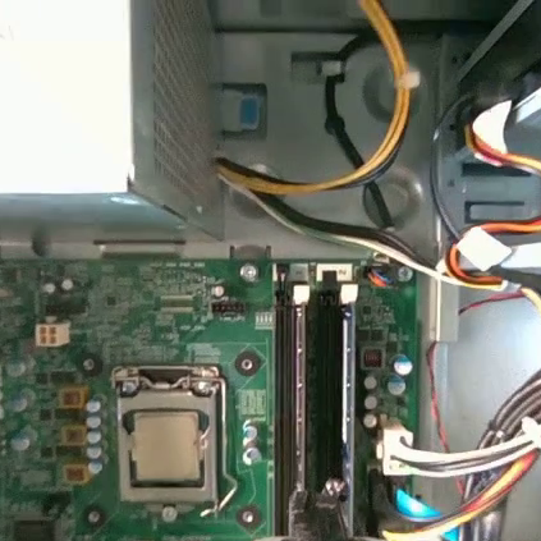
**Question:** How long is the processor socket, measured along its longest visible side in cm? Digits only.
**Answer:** 6.6

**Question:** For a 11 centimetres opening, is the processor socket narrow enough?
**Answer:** Yep

